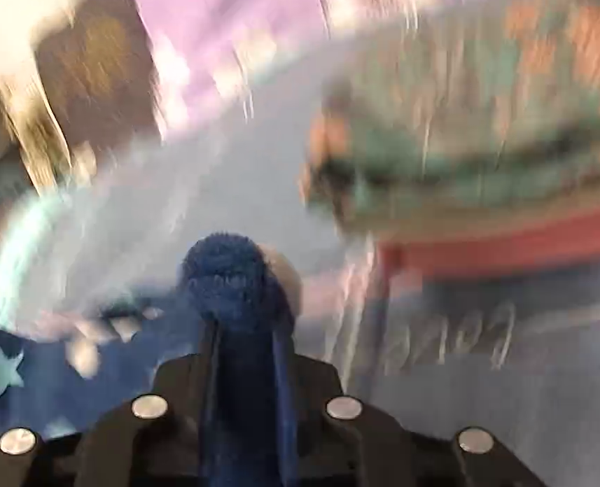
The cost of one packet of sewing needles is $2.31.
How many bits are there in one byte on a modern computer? There are eight bits in one byte.
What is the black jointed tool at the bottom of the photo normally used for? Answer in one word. Grasping
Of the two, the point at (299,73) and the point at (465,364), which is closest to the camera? Going with the point at (465,364).
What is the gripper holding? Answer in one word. Fabric
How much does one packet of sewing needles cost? One packet of sewing needles costs $2.31.
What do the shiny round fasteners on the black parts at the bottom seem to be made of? Silvery metal
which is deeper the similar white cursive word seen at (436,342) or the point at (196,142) The point at (196,142) sits farther back.
